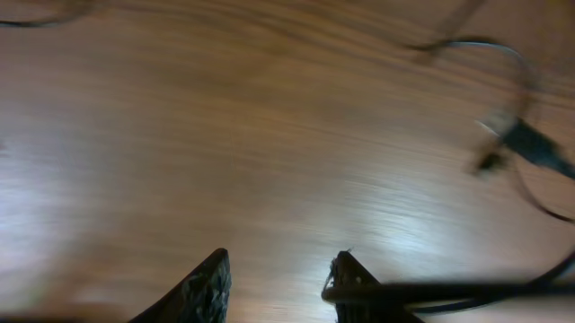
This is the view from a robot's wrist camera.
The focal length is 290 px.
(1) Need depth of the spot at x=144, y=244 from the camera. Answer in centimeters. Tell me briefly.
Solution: 27.7 centimetres from the camera.
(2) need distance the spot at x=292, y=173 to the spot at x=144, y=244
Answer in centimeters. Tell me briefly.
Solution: Around 15.7 centimetres.
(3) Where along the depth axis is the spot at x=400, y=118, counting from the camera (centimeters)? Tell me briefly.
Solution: Roughly 27.7 centimetres from the viewpoint.
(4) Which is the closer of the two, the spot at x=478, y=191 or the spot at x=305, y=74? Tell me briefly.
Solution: It looks like the spot at x=305, y=74 is nearer.
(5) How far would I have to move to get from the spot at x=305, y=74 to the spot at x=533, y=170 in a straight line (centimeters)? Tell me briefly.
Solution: Around 27.7 centimetres, point to point.
